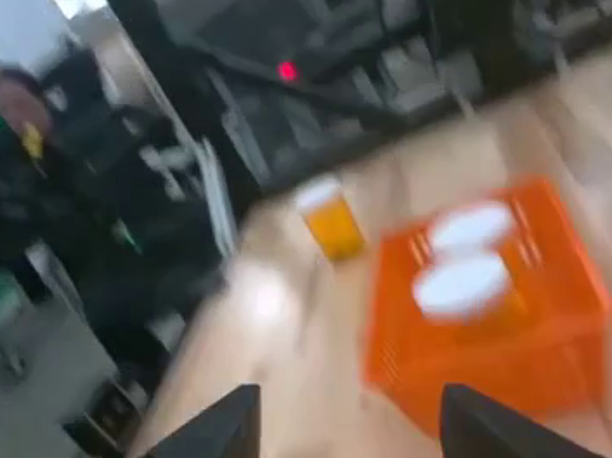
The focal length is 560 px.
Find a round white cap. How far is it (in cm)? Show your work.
Position in the image: (321, 189)
Endpoints: (295, 204), (340, 182)
Size in pixels = √((340 - 295)² + (204 - 182)²) = 50 px
Actual size ≈ 4.4 cm
Depth = focal length · actual size / size in pixels = 560 · 4.4 / 50 = 49.3 cm
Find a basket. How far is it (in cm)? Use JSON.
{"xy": [536, 368], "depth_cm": 25.2}
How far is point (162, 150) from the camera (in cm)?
96.2
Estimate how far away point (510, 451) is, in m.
0.077
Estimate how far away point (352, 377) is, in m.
0.373
